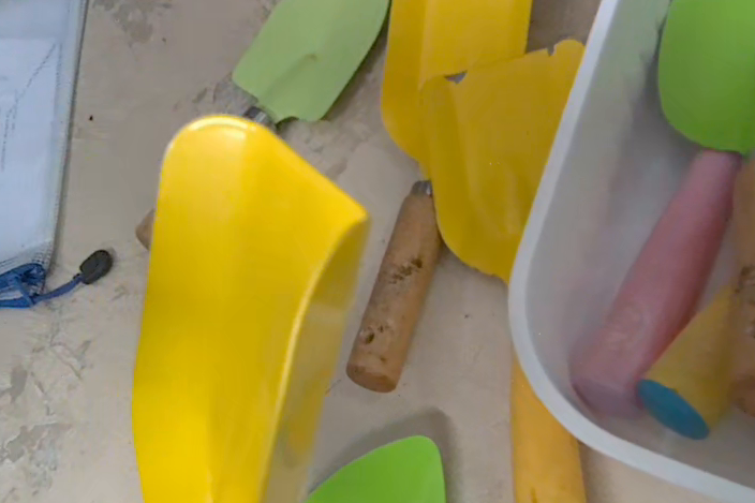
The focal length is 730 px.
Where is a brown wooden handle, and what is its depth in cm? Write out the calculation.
Position in the image: (400, 290)
Edges: (367, 389), (431, 193)
Size in pixels = sqrt((431 - 367)^2 + (389 - 193)^2) = 206 px
True size ≈ 8.4 cm
Depth = focal length * true size / size in pixels = 730 * 8.4 / 206 = 29.8 cm
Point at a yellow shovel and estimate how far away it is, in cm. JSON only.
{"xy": [256, 227], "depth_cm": 12.9}
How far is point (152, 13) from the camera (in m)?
0.47
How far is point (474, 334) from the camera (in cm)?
30.7
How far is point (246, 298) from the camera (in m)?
0.13
